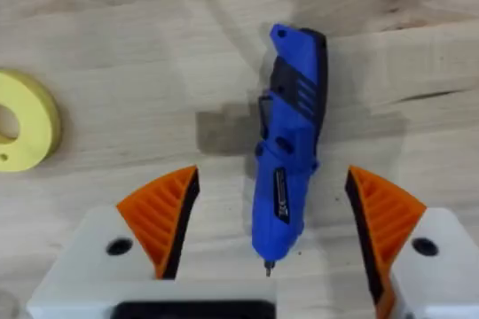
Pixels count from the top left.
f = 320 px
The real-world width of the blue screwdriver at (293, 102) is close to 5.1 centimetres.
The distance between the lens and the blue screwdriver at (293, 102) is 25.2 centimetres.
